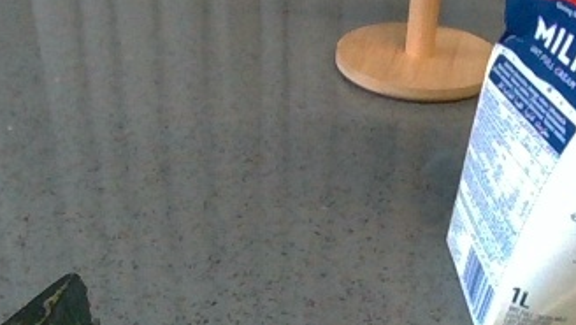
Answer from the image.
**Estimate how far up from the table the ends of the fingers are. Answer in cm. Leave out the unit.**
15.1

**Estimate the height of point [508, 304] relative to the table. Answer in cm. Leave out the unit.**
2.5

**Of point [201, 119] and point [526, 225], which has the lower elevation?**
point [201, 119]

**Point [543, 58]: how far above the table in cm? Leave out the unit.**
11.6

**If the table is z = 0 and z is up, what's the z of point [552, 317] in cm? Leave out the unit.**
2.1

